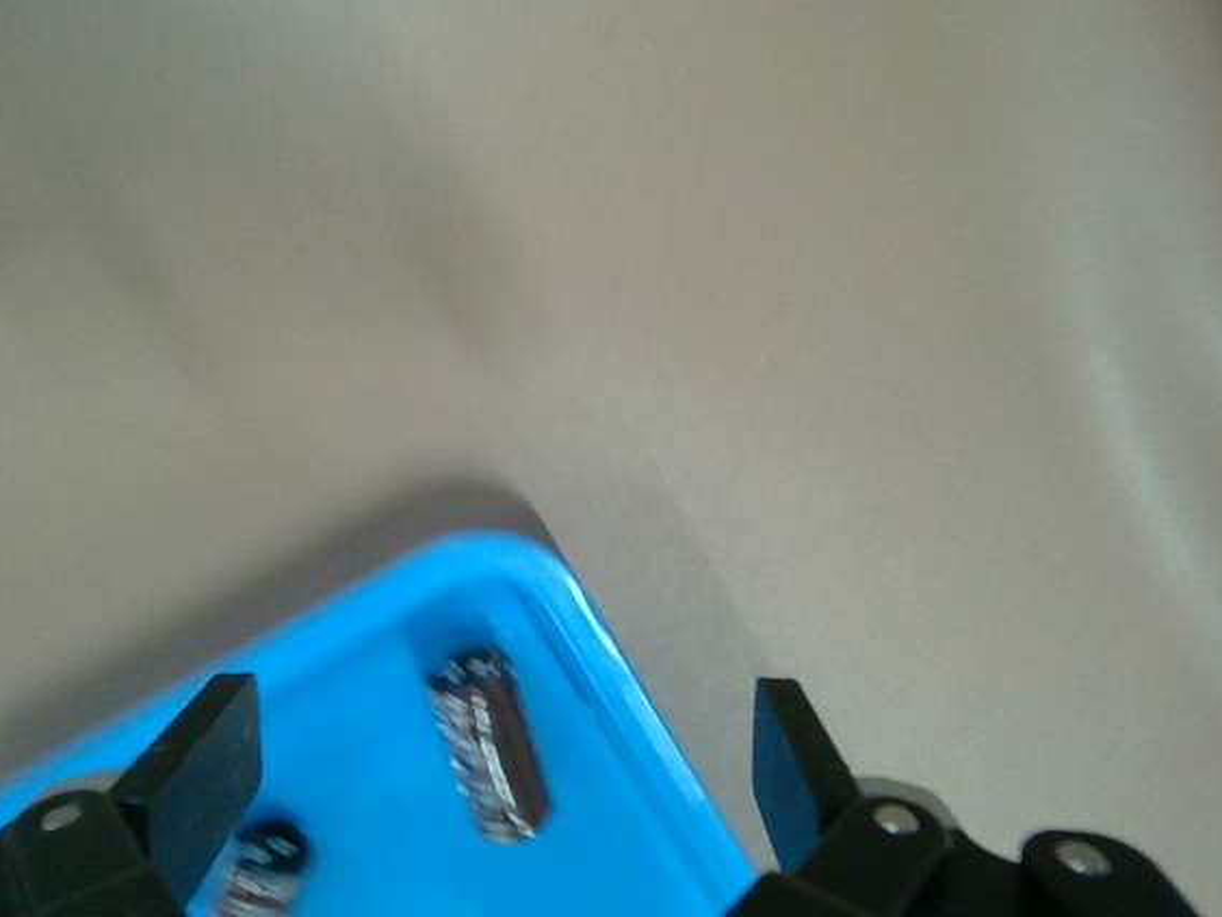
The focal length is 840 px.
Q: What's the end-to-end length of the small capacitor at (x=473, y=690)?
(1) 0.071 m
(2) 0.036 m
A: 1
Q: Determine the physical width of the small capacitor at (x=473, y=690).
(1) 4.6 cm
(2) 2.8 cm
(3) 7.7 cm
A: 2
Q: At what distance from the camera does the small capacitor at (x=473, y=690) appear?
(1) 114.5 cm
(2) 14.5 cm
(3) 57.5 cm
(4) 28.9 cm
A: 4
